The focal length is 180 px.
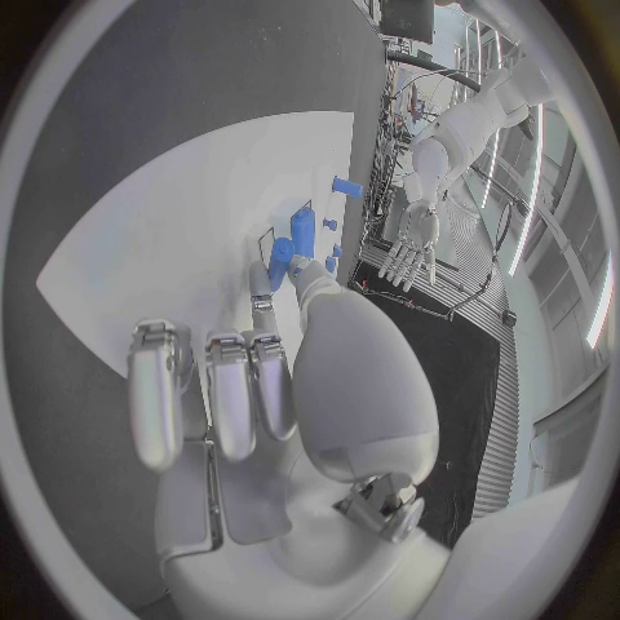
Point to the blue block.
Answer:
(305,229)

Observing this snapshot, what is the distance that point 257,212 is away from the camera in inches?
5.16

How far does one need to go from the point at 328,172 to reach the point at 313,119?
0.245 ft

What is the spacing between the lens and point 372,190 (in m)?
0.638

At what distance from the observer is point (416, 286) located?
103.7 centimetres

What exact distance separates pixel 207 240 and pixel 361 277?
1128 mm

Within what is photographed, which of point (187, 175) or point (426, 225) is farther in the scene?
point (426, 225)

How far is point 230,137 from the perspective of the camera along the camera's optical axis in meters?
0.085

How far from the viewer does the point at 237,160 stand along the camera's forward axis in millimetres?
96

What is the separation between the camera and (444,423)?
78.2 centimetres

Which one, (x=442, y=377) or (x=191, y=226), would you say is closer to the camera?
(x=191, y=226)

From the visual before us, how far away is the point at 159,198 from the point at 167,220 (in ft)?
0.035

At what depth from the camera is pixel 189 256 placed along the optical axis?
9.1 cm

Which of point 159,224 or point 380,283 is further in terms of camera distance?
point 380,283

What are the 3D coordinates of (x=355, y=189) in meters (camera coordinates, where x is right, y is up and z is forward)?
(0.073, 0.138, 0.221)

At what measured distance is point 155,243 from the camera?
0.227 ft

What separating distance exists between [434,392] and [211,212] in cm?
124.4

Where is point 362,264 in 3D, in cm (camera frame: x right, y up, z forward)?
(40.2, 25.4, 116.2)
